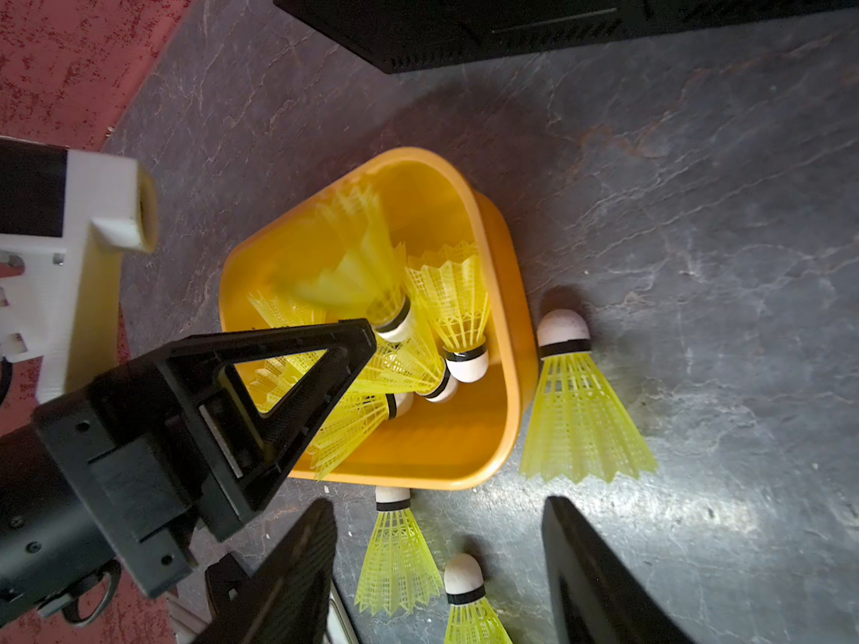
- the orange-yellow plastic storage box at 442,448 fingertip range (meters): 0.12
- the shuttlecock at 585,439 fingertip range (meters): 0.09
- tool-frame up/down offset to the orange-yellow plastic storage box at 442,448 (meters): down by 0.07
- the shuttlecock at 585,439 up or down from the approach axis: down
